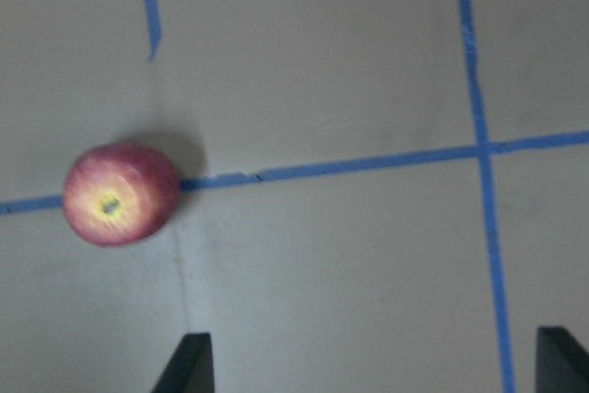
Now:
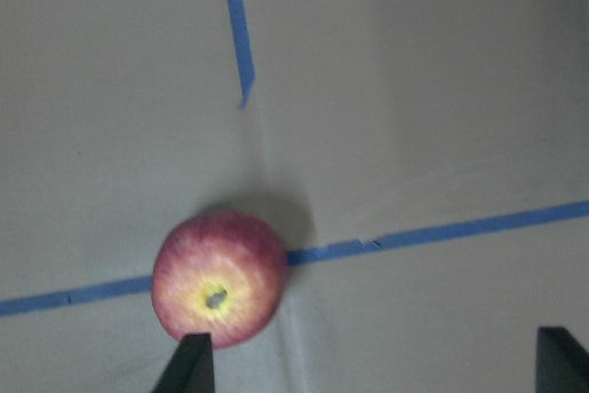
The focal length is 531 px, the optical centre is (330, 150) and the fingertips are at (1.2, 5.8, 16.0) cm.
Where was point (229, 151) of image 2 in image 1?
[139, 96]
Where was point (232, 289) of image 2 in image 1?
[123, 199]
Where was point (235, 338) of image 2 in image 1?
[125, 238]
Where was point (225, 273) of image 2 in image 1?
[117, 187]
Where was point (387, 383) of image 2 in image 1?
[260, 288]
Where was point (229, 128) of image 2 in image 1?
[139, 77]
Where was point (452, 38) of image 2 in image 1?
[327, 10]
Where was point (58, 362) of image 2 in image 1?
out of view
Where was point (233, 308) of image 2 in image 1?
[124, 214]
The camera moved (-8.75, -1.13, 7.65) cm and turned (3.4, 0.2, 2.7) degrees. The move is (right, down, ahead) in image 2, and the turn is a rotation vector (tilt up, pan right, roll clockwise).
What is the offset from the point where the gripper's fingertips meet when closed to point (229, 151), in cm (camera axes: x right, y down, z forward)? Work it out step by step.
In image 1: (139, 96)
Lens distortion: small
Corrected for the turn = (139, 96) rotated by (-3.4, -0.2, -2.7) degrees = (136, 137)
Shift in x = 136 − 229 = -93 px
Pixels from centre = 136 − 330 = -194 px
Depth = (focal length × move right − pixels from centre × move ahead) / shift = (531 × (-8.75) − (-194) × 7.65) / (-93) = (-4646.25 − (-1484.1)) / (-93) = -3162.15 / (-93) = 34.0 cm
Right of the camera = (x − centre x) × depth / focal length = (229 − 330) × 34.0 / 531 = -6.5 cm
Down from the camera = (y − centre y) × depth / focal length = (151 − 150) × 34.0 / 531 = 0.1 cm
Offset = (right, down, depth) − fingertips = (-6.5, 0.1, 34.0) − (1.2, 5.8, 16.0) = (-7.7, -5.7, 18.0) cm
Would the fingertips close on that exact spot? no
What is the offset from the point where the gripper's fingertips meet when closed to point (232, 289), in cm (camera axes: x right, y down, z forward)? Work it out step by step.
In image 1: (123, 199)
Lens distortion: small
Corrected for the turn = (123, 199) rotated by (-3.4, -0.2, -2.7) degrees = (123, 241)
Shift in x = 123 − 232 = -109 px
Pixels from centre = 123 − 330 = -207 px
Depth = (focal length × move right − pixels from centre × move ahead) / shift = (531 × (-8.75) − (-207) × 7.65) / (-109) = (-4646.25 − (-1583.55)) / (-109) = -3062.7 / (-109) = 28.1 cm
Right of the camera = (x − centre x) × depth / focal length = (232 − 330) × 28.1 / 531 = -5.2 cm
Down from the camera = (y − centre y) × depth / focal length = (289 − 150) × 28.1 / 531 = 7.4 cm
Offset = (right, down, depth) − fingertips = (-5.2, 7.4, 28.1) − (1.2, 5.8, 16.0) = (-6.4, 1.6, 12.1) cm
Would the fingertips close on that exact spot? no
